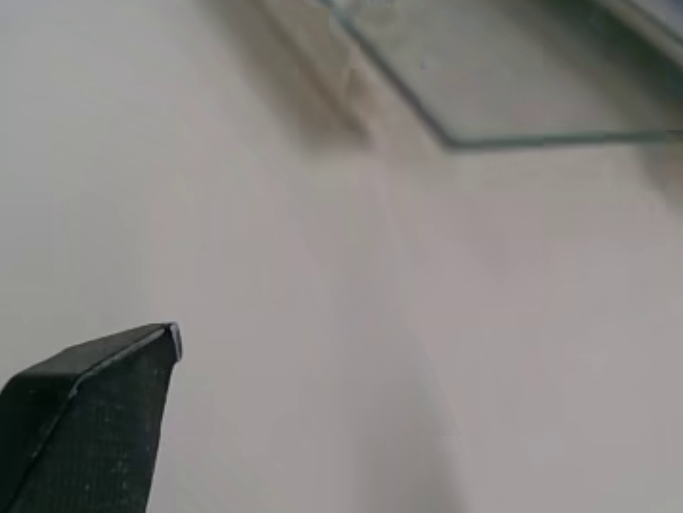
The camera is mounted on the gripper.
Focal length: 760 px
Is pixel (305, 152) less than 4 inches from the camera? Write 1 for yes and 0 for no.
0
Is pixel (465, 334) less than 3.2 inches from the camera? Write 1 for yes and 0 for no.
0
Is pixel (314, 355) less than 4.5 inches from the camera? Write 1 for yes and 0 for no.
0
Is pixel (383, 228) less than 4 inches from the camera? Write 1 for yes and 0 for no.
0
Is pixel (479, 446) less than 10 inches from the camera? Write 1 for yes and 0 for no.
1
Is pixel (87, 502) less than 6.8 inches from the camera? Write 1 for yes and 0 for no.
1
